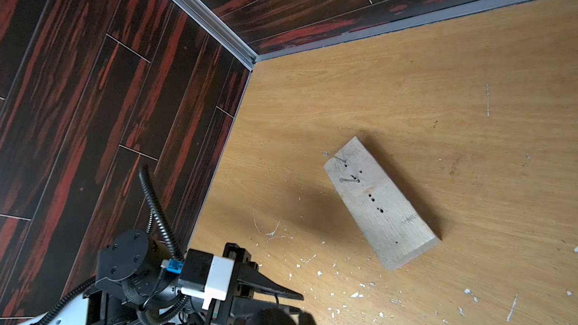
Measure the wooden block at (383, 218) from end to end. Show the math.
True size ≈ 19.9 cm
Endpoints: (334, 157), (415, 257)
Size in the image = √((415 - 334)² + (257 - 157)²) = 129 px
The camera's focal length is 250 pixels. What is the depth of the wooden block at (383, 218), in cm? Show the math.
Depth = focal length × true size / size in the image = 250 × 19.9 / 129 = 38.6 cm
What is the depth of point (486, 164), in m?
0.344
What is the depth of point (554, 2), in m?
0.341
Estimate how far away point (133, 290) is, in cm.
29.1
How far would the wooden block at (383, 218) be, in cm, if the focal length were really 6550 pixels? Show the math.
Depth = focal length × true size / size in the image = 6550 × 19.9 / 129 = 1010.4 cm
